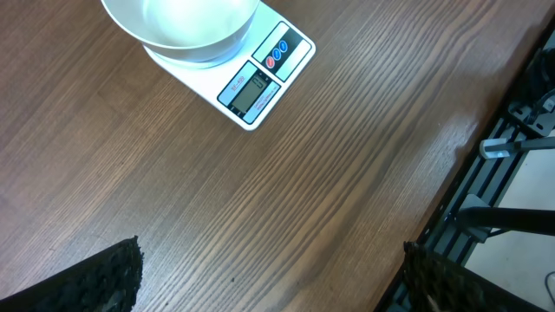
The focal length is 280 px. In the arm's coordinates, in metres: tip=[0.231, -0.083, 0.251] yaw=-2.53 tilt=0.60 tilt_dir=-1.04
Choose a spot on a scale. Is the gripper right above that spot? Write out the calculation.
Scale: at (244, 81)
Going straight down, the gripper lands at: (264, 212)
Offset right in the picture: about -0.030 m
Offset up in the picture: about 0.165 m
Picture right, in the arm's axes = (cos(yaw), sin(yaw)) = (cos(-2.53), sin(-2.53)) = (-0.819, -0.574)
Picture up, in the arm's axes = (-sin(yaw), cos(yaw)) = (0.574, -0.819)
Move = offset right * picture right + offset up * picture up = -0.030 * (-0.819, -0.574) + 0.165 * (0.574, -0.819) = (0.119, -0.118) m
New position = tip + move = (0.231, -0.083) + (0.119, -0.118) = (0.350, -0.201) m
Distance to move = sqrt(0.119^2 + (-0.118)^2) = 0.168 m
Lined up (within 0.02 m)? 0.168 >= 0.02, so no
